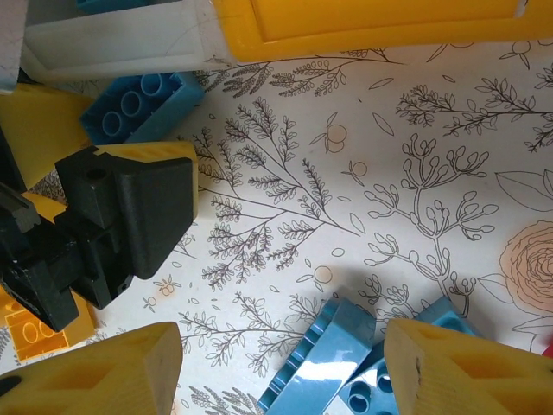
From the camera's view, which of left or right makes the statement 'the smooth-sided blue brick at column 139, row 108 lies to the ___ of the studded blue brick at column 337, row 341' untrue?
right
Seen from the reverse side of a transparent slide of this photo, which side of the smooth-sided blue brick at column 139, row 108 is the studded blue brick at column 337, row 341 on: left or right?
left
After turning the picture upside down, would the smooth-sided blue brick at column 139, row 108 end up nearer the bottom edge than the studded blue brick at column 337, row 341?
yes
